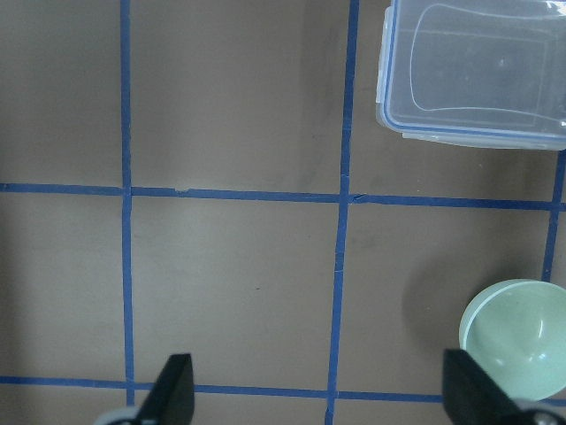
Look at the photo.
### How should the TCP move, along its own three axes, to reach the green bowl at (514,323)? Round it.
25cm to the right / 11cm down / 31cm forward.

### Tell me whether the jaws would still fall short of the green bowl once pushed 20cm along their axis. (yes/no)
Yes.

